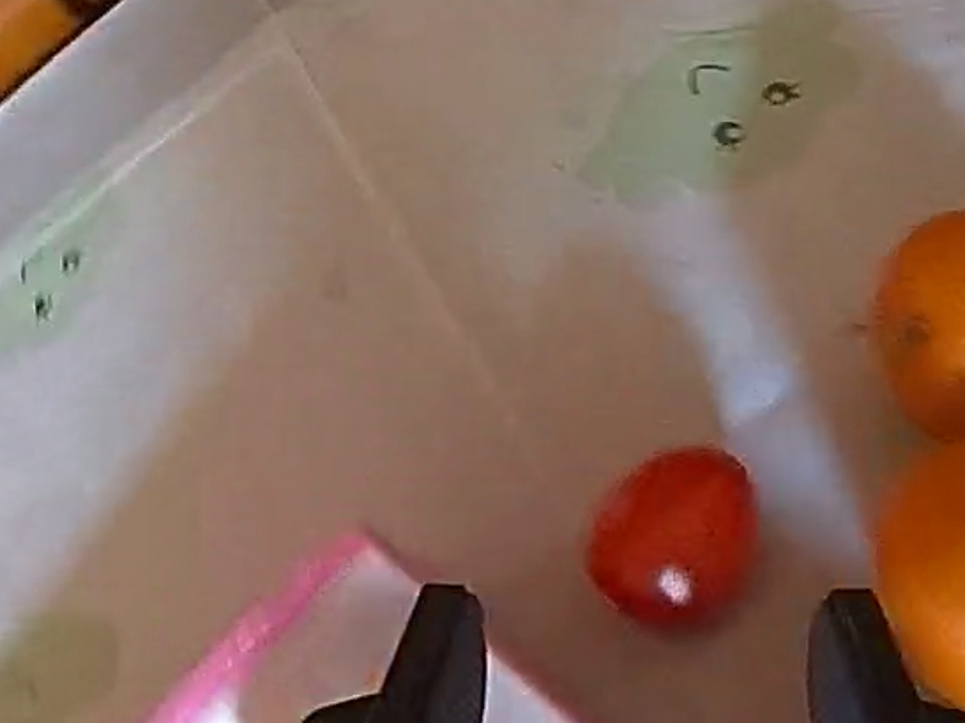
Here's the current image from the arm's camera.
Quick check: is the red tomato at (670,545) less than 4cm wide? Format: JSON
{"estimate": true}
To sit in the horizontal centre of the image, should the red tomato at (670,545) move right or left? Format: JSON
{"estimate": "left"}
